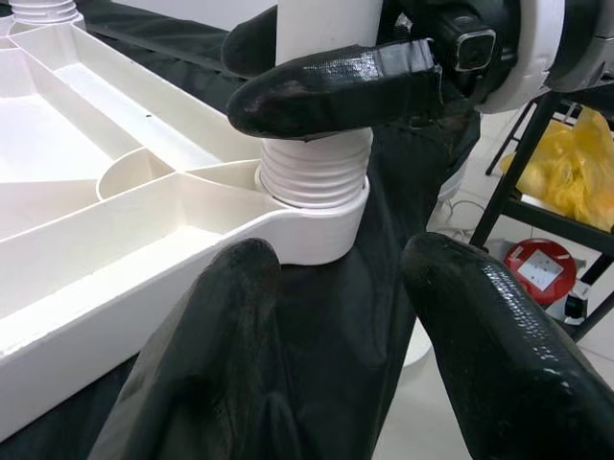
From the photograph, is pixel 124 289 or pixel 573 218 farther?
pixel 573 218

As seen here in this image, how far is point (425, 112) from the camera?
12.8 centimetres

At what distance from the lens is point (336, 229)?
0.567 feet

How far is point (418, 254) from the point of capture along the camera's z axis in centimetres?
9.0

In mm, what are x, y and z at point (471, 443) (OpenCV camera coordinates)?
(28, 38, 69)

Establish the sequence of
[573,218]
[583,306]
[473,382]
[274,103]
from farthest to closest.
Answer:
[583,306], [573,218], [274,103], [473,382]

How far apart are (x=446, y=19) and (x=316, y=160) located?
6.4 cm

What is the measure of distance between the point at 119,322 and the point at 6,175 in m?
0.148

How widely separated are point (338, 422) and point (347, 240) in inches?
3.13

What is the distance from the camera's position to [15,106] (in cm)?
26.9

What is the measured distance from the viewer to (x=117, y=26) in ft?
1.353

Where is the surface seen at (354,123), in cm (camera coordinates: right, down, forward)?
(1.3, -3.2, 12.0)

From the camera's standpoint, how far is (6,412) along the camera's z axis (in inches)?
4.46

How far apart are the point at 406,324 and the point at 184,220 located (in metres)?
0.115

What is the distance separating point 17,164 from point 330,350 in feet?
0.679

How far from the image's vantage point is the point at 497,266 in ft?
0.232

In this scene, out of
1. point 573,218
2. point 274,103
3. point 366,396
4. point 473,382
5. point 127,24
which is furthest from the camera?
point 573,218

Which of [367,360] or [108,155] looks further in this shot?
[108,155]

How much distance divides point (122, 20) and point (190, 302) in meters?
0.478

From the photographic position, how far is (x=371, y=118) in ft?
0.391

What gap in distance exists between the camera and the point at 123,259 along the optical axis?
6.67 inches

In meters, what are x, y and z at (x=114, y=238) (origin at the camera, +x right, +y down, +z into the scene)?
(-0.083, 0.004, 0.162)
